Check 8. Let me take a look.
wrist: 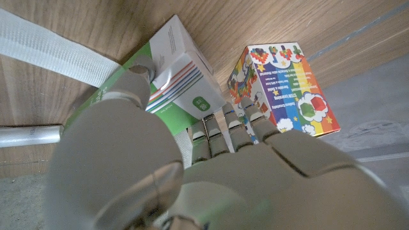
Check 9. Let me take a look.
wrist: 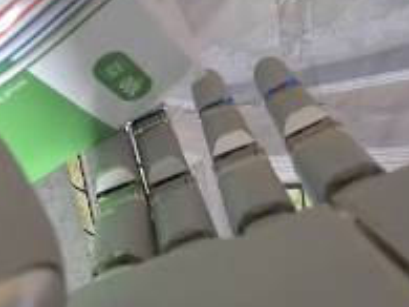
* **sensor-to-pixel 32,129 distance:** 13.7 cm
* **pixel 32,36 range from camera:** 11.2 cm
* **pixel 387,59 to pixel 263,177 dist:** 39.5 cm
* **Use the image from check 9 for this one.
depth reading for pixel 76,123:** 14.1 cm
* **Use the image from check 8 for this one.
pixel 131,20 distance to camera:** 13.1 cm
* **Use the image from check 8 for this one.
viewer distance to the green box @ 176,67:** 10.6 cm
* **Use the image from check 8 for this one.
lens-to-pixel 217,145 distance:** 12.6 cm
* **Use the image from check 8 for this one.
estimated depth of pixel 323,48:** 24.5 cm
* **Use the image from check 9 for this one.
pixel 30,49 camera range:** 11.5 cm
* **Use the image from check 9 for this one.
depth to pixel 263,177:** 13.0 cm
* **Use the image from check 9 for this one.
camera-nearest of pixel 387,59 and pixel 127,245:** pixel 127,245
